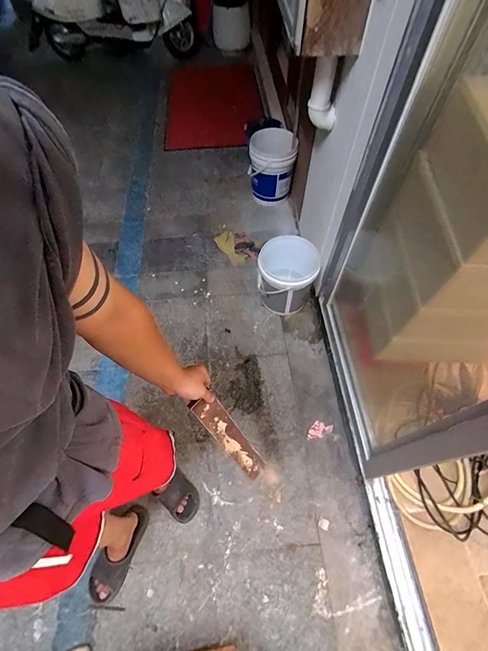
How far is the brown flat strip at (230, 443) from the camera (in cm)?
84.9
